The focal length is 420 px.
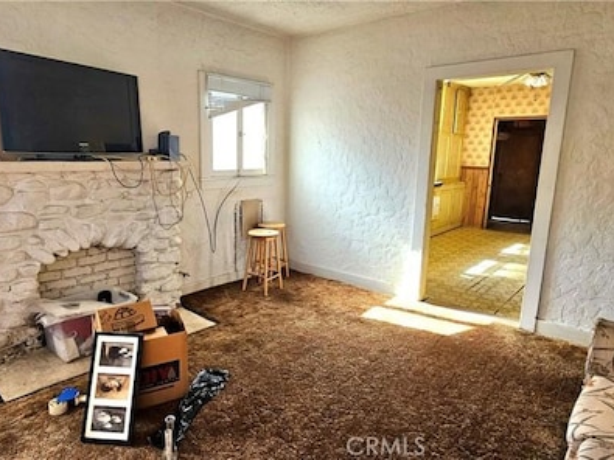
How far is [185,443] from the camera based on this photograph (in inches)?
75.1

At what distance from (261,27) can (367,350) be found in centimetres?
300

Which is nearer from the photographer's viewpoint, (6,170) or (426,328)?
(6,170)

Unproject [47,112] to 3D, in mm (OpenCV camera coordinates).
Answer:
(-1622, -732, 2551)

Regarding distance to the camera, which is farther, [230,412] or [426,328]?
[426,328]

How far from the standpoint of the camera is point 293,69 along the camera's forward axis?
14.3ft

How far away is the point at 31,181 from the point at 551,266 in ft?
11.7

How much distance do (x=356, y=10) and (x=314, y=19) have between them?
0.40 m

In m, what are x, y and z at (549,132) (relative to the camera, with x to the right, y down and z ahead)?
(1.68, -0.68, 3.07)

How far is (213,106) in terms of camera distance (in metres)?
3.78

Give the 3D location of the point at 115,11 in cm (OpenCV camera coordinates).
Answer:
(-140, -159, 302)

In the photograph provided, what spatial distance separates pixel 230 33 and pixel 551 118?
2682 mm

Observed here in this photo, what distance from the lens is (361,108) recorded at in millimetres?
3976

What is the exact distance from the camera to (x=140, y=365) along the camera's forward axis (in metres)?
2.06

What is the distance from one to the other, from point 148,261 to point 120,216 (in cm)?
44

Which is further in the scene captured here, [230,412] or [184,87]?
[184,87]

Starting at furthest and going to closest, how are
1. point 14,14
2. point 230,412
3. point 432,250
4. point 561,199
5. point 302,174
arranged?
point 432,250 → point 302,174 → point 561,199 → point 14,14 → point 230,412

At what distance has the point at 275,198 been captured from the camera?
458 centimetres

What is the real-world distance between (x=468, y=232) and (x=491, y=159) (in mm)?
1384

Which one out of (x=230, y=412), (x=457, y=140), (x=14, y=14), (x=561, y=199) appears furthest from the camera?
(x=457, y=140)

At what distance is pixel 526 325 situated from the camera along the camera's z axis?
330 centimetres

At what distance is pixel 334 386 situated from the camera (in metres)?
2.45

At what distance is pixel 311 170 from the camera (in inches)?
175
